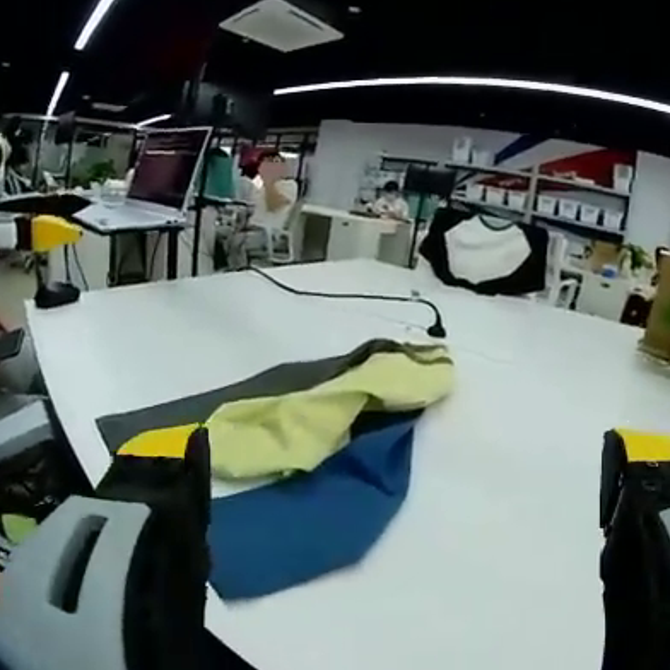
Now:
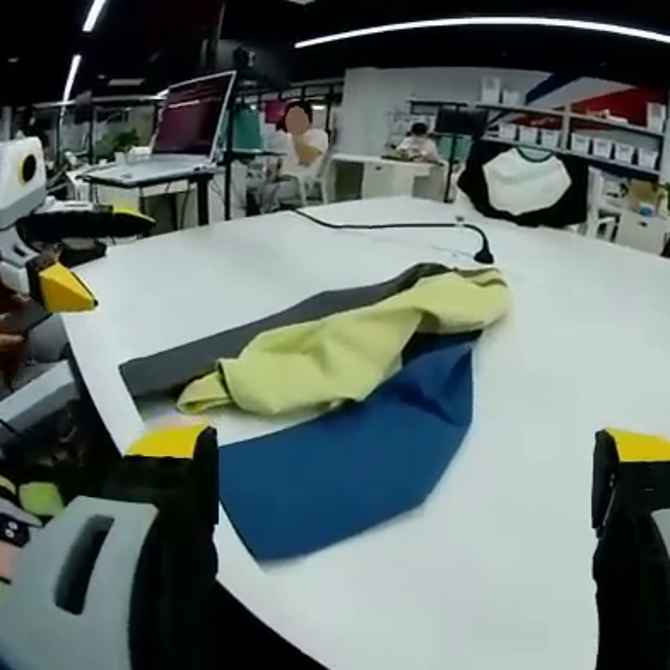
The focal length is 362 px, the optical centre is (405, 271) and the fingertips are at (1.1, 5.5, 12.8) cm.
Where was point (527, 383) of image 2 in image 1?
[464, 459]
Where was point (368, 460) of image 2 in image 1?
[315, 523]
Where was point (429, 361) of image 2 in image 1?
[373, 438]
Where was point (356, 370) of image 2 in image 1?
[306, 444]
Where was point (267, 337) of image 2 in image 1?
[229, 408]
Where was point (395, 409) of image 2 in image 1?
[340, 480]
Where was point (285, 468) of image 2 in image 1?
[244, 524]
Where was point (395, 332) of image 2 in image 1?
[342, 412]
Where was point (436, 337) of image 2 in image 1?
[382, 415]
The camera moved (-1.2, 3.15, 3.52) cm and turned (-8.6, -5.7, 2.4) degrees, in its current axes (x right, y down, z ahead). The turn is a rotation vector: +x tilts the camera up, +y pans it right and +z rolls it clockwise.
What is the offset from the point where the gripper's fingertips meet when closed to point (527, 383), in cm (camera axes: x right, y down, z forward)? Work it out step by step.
Match in image 1: (464, 459)
Lens distortion: too large to triangulate
Depth ~ 30.0 cm
Right of the camera ~ 10.9 cm
Down from the camera ~ 10.1 cm
Offset = (right, down, depth) - fingertips = (10.9, 10.1, 30.0) - (1.1, 5.5, 12.8) = (9.8, 4.6, 17.2) cm
Between the fingers? no
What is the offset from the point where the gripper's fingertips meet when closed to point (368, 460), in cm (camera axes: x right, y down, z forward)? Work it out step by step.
Match in image 1: (315, 523)
Lens distortion: too large to triangulate
Depth ~ 19.9 cm
Right of the camera ~ -2.3 cm
Down from the camera ~ 11.6 cm
Offset = (right, down, depth) - fingertips = (-2.3, 11.6, 19.9) - (1.1, 5.5, 12.8) = (-3.4, 6.1, 7.1) cm
Between the fingers? no
